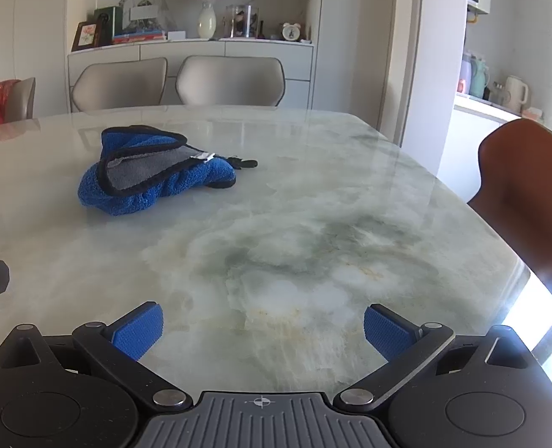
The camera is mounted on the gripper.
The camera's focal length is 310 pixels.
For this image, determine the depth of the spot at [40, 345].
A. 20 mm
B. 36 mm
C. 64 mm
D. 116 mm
C.

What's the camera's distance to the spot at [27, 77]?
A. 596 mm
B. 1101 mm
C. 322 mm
B.

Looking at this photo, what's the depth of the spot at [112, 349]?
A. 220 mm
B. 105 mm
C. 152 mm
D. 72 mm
D.

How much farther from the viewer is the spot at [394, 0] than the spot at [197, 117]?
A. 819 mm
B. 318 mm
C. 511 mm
C.

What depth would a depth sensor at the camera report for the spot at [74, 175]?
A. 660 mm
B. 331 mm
B.

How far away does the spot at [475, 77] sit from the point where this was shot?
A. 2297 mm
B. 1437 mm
B.

